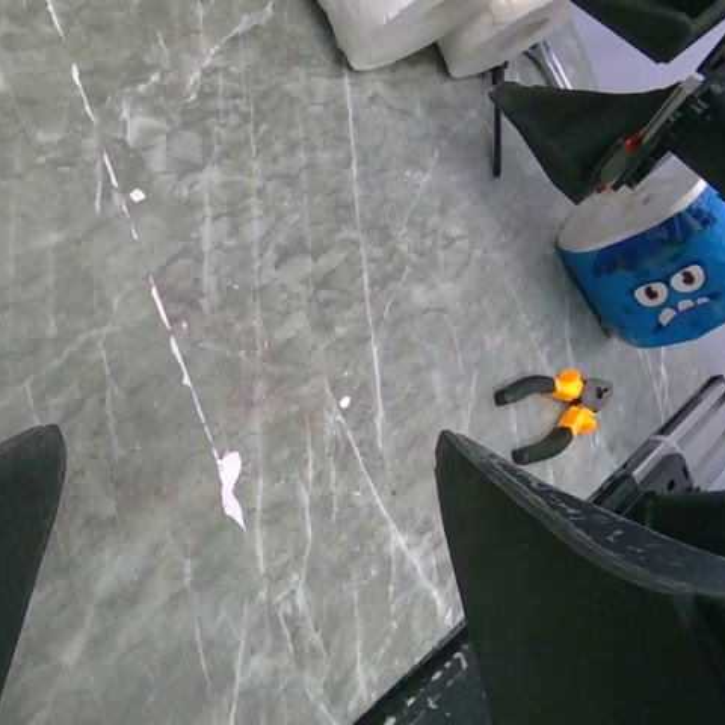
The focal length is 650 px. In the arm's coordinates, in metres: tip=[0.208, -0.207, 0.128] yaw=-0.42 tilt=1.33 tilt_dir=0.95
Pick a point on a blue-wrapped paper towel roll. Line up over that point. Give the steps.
Blue-wrapped paper towel roll: at (659, 256)
Going straight down, the gripper lands at: (56, 504)
Offset right in the picture: about 0.373 m
Offset up in the picture: about 0.202 m
Picture right, in the arm's axes = (cos(yaw), sin(yaw)) = (cos(-0.42), sin(-0.42)) = (0.913, -0.408)
Picture up, in the arm's axes = (-sin(yaw), cos(yaw)) = (0.408, 0.913)
Move = offset right * picture right + offset up * picture up = 0.373 * (0.913, -0.408) + 0.202 * (0.408, 0.913) = (0.423, 0.032) m
Target = tip + move = (0.208, -0.207) + (0.423, 0.032) = (0.631, -0.175) m
Distance to move = sqrt(0.423^2 + 0.032^2) = 0.424 m
Lined up to begin with (within 0.02 m)? 0.424 >= 0.02, so no
